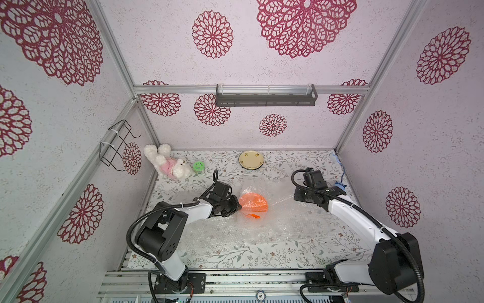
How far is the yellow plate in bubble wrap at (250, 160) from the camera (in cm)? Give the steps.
Edges: (237, 160), (264, 160)
Physical span: about 16.3 cm
Span in pixels = 264 - 237 = 27 px
Focal length: about 190 px
Depth = focal length * physical span / span in pixels = 190 * 16.3 / 27 = 114.7 cm
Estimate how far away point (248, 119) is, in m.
1.11
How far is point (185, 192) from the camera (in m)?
1.04
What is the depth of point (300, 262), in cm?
80.8
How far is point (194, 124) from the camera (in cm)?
112.4
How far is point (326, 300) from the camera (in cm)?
72.3
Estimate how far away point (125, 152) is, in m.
0.92
